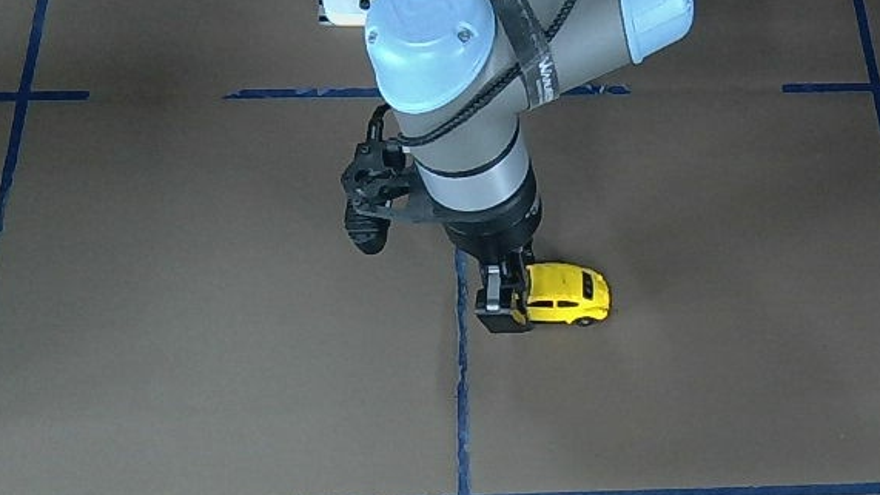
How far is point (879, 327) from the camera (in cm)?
91.6
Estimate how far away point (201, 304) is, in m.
0.892
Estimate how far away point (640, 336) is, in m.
0.899
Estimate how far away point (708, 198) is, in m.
0.962
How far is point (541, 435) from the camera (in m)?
0.856
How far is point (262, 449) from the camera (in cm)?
84.3
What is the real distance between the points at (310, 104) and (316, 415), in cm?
30.8
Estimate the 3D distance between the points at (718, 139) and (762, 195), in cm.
6.8
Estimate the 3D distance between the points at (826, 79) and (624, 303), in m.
0.317
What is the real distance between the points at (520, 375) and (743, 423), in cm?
18.8
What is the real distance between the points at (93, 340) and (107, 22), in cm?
33.7
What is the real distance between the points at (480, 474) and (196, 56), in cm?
49.8
